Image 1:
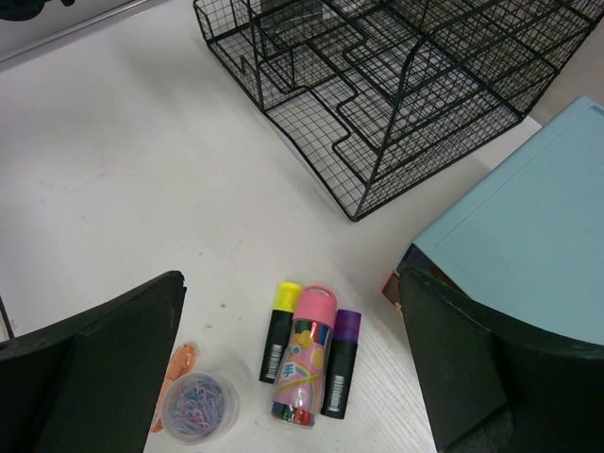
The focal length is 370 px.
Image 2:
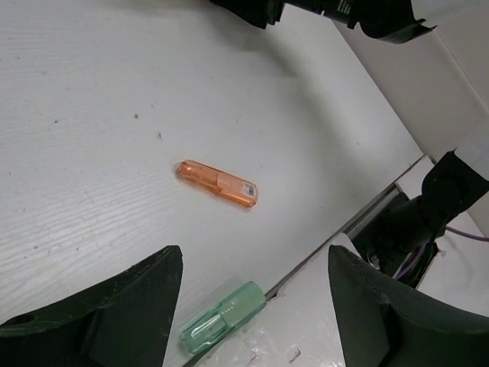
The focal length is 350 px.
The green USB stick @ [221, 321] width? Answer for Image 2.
Around 1.0 in, I'd say.
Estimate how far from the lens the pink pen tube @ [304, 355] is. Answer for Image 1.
Around 13.8 in.
